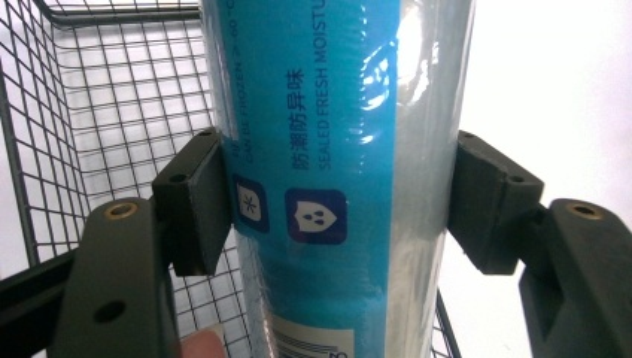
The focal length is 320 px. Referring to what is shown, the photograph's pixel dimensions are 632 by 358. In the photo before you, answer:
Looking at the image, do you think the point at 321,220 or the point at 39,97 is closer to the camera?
the point at 321,220

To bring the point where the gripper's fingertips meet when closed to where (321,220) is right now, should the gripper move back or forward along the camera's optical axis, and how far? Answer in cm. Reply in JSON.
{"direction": "back", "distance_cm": 4.0}

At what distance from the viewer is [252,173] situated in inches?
2.80

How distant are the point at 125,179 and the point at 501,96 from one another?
31.1cm

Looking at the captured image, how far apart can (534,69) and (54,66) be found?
0.395 meters

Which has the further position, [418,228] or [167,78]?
[167,78]

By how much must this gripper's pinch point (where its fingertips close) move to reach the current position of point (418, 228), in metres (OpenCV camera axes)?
(0.019, 0.016, -0.034)

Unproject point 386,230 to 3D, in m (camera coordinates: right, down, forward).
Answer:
(0.015, 0.011, 0.070)

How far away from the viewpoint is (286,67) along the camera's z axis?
58 millimetres

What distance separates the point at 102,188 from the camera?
175 mm

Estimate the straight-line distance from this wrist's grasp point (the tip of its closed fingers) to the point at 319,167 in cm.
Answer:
4.4

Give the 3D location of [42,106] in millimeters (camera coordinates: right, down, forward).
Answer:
(-148, -39, 173)

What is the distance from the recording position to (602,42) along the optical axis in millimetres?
373

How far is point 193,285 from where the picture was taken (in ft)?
0.587

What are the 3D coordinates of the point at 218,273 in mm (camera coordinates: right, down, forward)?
(-56, 54, 186)

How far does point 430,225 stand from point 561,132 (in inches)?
12.88

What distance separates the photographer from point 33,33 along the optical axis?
0.171 m

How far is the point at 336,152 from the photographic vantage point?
63 mm

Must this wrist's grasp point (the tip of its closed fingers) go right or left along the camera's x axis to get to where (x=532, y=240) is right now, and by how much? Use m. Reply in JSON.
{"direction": "right", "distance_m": 0.045}

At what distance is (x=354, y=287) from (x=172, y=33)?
0.204 meters

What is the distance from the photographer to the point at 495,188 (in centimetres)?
7.6

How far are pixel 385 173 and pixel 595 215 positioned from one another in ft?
0.149

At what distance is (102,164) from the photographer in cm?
17.7

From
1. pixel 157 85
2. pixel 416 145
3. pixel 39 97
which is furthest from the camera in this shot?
pixel 157 85

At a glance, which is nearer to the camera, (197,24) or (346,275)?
(346,275)

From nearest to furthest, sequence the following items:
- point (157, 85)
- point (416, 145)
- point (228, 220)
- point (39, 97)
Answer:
point (416, 145) → point (228, 220) → point (39, 97) → point (157, 85)

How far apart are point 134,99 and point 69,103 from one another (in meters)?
0.033
